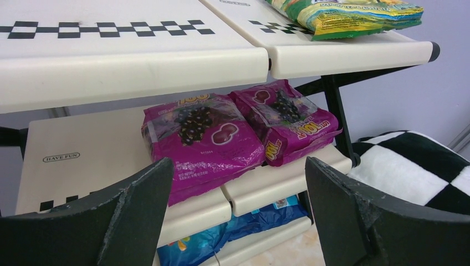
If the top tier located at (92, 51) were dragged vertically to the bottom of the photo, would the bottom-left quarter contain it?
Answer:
yes
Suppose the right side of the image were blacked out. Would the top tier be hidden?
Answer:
no
